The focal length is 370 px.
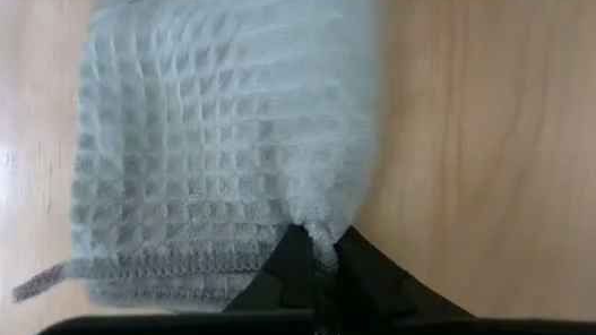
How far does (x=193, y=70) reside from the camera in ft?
0.406

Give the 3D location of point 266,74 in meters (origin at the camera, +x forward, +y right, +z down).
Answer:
(0.115, -0.010, -0.029)

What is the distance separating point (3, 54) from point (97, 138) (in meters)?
0.089

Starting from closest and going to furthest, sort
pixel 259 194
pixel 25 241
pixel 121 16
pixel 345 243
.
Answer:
1. pixel 345 243
2. pixel 259 194
3. pixel 121 16
4. pixel 25 241

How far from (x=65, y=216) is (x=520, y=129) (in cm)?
16.7

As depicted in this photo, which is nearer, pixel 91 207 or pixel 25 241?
pixel 91 207

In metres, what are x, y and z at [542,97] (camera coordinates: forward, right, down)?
(0.093, 0.061, -0.017)

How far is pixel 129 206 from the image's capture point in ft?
0.408

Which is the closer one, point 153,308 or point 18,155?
point 153,308

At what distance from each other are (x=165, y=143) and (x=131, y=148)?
0.013 m

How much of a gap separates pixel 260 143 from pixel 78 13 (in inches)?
4.19

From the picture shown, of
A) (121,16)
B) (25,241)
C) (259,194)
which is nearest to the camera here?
(259,194)

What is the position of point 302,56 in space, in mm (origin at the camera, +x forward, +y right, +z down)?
(111, 1, -34)

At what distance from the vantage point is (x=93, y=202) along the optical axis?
0.414 ft

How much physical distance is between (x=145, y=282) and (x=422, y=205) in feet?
0.297

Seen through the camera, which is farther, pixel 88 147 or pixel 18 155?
pixel 18 155

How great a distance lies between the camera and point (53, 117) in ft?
0.509

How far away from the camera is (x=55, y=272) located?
0.152m

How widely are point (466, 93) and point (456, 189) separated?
0.026 m

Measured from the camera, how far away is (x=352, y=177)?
0.341 feet

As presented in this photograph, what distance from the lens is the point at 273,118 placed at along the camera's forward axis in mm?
113

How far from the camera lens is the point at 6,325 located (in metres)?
0.162

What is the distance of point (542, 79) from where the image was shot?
9.3 centimetres
